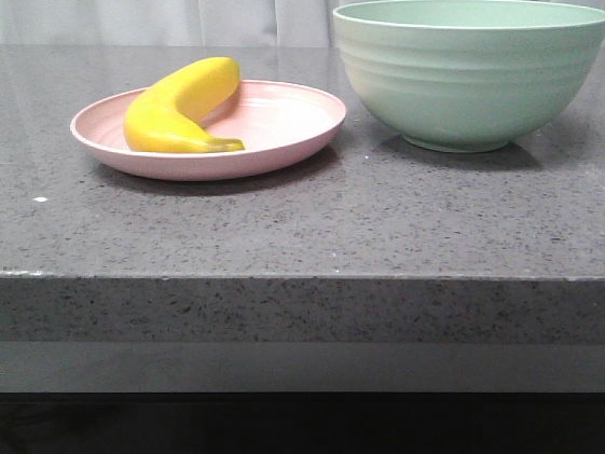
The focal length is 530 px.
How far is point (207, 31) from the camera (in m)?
0.830
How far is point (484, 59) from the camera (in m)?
0.317
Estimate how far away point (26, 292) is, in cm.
25.5
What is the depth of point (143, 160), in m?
0.315
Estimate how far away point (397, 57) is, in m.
0.333
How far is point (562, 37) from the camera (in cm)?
31.9
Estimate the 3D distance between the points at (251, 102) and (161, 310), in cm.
27.0
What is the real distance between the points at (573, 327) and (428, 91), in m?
0.162
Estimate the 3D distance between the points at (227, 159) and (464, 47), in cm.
15.5
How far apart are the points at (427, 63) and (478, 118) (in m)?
0.050
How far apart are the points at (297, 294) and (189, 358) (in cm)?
8.6
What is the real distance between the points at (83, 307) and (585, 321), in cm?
24.5
